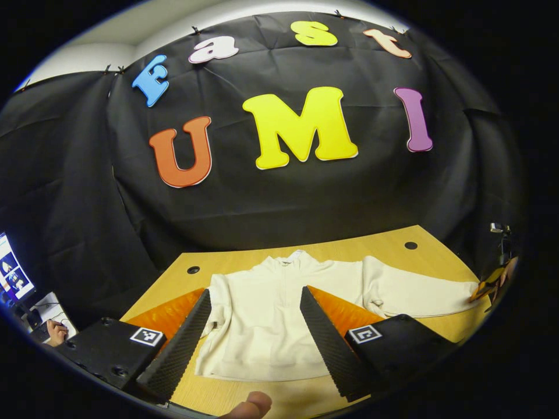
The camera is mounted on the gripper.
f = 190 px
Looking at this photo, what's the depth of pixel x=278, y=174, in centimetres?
61.9 centimetres.

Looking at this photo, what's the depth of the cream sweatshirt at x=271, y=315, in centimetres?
38.4 centimetres.

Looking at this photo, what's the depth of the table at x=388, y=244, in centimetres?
58.5 centimetres.

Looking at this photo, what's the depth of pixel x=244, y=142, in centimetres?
59.9 centimetres.

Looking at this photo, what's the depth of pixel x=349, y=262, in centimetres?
54.1 centimetres.

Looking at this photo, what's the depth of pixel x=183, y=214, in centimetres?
71.4 centimetres.

